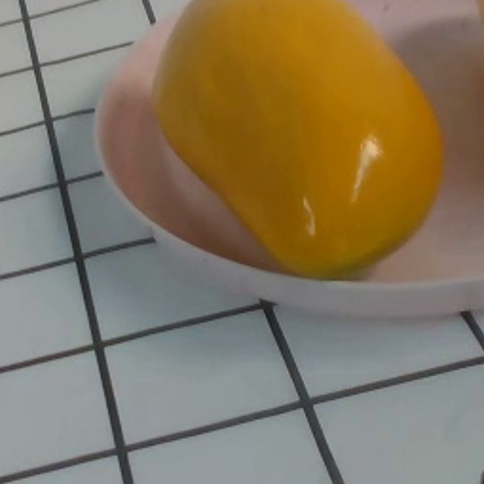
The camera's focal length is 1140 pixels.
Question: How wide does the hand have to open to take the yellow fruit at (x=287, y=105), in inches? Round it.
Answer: approximately 2 inches

